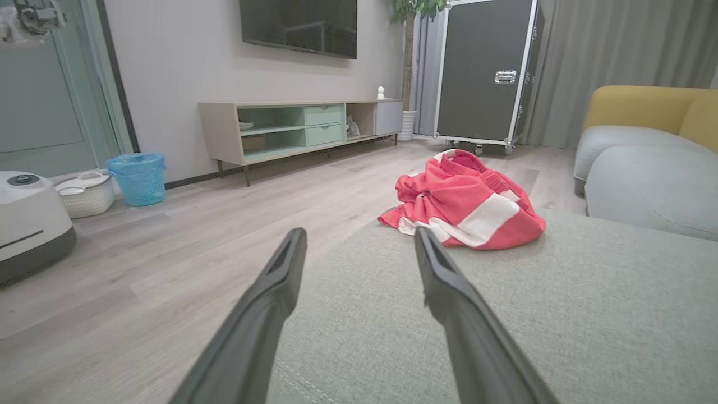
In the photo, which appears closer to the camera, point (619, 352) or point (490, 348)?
point (490, 348)

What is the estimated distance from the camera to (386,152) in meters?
2.778

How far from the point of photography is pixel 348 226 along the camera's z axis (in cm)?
125.2

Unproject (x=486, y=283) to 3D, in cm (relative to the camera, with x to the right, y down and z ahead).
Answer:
(13.3, 7.2, 28.5)

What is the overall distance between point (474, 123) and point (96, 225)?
2.816 metres

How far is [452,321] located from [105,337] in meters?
0.946

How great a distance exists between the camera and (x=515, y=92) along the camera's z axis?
228.7 centimetres

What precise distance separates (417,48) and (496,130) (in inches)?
70.35

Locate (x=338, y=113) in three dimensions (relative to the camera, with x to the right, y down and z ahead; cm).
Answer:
(-17.0, -83.4, 225.8)

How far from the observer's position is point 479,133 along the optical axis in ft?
8.387

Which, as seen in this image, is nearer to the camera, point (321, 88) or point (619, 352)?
point (619, 352)

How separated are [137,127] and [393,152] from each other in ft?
6.713

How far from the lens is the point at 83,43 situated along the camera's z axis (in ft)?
4.234

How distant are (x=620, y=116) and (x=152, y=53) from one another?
3.344m

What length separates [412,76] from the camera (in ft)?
10.871

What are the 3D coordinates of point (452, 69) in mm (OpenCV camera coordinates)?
(861, -1334, 2508)

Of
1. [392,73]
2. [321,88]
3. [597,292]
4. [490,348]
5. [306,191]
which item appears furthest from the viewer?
[392,73]

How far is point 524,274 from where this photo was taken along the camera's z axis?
292 millimetres

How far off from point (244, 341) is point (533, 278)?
30.8 centimetres

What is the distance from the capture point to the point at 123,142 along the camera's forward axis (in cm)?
148.8

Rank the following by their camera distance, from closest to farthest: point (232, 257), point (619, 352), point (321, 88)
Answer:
point (619, 352) → point (232, 257) → point (321, 88)

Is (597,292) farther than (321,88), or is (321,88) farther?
(321,88)

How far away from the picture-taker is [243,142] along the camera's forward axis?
193.1cm
